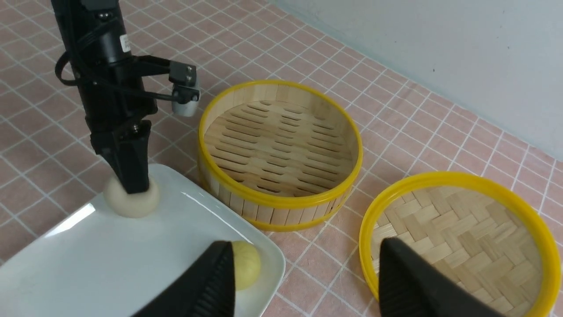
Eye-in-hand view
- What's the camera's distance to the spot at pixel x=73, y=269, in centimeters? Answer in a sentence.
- The range from the camera to the spot at pixel x=73, y=269 is 44.1 cm.
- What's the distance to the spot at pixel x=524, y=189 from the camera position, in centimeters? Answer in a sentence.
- From the viewpoint of this photo, the spot at pixel x=524, y=189 is 62.1 cm away.
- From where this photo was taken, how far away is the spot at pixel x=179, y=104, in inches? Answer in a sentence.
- From the lens, the spot at pixel x=179, y=104 is about 15.8 in away.
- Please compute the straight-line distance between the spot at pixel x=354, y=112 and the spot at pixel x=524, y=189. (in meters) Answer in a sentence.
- A straight line from the spot at pixel x=354, y=112 to the spot at pixel x=524, y=189 would be 0.290 m long.
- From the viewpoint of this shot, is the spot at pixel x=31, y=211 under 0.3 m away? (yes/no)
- No.
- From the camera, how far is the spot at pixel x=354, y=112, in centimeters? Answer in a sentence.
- From the viewpoint of this photo, the spot at pixel x=354, y=112 is 68.2 cm away.
